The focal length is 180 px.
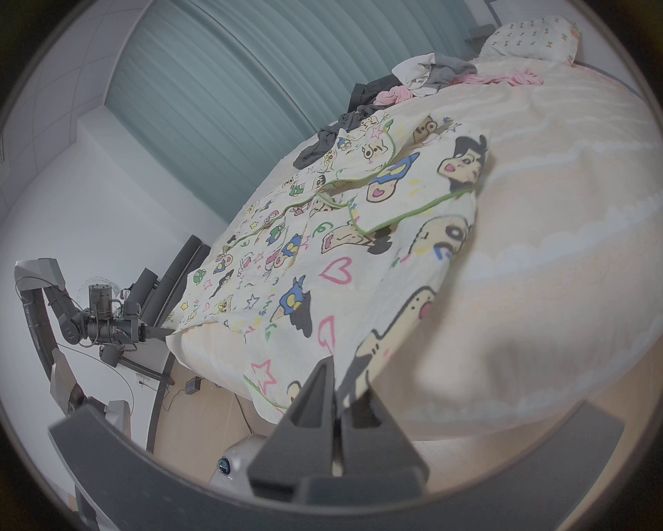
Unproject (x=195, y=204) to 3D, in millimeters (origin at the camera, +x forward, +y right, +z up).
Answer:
(1824, -1690, 757)

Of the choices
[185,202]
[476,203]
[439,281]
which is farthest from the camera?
[185,202]

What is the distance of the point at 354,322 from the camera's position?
0.309 feet

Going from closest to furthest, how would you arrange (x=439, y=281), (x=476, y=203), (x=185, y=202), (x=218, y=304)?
(x=439, y=281)
(x=476, y=203)
(x=218, y=304)
(x=185, y=202)

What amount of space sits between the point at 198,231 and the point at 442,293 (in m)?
2.478

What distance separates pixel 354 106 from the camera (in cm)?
49.3

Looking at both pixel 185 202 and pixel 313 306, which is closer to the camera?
pixel 313 306

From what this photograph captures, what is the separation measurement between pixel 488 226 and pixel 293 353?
0.144 m

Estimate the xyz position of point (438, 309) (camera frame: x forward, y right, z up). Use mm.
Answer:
(83, 56, -23)

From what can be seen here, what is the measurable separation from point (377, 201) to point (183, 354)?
18.93 inches

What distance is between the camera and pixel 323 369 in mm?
74

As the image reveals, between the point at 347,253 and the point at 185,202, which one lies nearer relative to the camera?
the point at 347,253

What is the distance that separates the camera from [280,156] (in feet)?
5.009

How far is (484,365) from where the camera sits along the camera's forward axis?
0.197 feet

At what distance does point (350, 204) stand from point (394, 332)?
0.123m

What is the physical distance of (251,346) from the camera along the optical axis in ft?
0.436

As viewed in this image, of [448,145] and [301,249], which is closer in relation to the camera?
[448,145]

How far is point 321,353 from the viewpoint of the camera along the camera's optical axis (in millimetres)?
95

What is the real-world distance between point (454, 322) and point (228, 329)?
8.99 inches

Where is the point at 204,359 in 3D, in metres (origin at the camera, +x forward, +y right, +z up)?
(0.215, -0.190, -0.141)

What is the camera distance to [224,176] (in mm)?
1700

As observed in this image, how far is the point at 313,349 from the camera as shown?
0.099 meters

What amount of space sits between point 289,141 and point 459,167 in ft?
5.745
